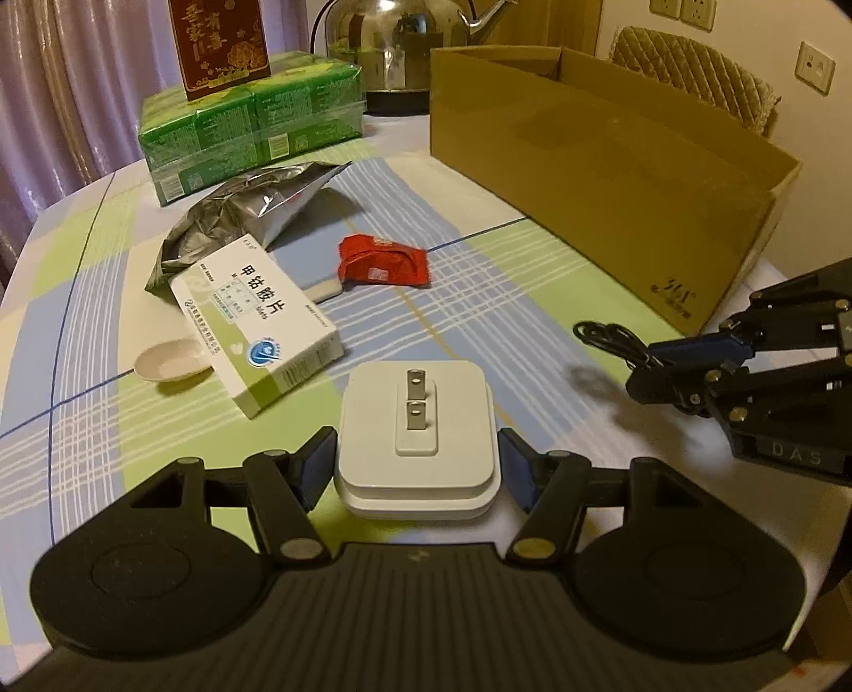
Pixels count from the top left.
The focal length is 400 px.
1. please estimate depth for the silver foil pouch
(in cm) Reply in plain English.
The camera sees the silver foil pouch at a depth of 27.7 centimetres.
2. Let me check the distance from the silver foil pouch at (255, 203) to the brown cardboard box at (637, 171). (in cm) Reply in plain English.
The silver foil pouch at (255, 203) and the brown cardboard box at (637, 171) are 27.9 centimetres apart.
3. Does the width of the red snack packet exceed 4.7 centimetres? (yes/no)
no
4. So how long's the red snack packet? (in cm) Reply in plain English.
The object referred to as the red snack packet is roughly 6.4 centimetres long.
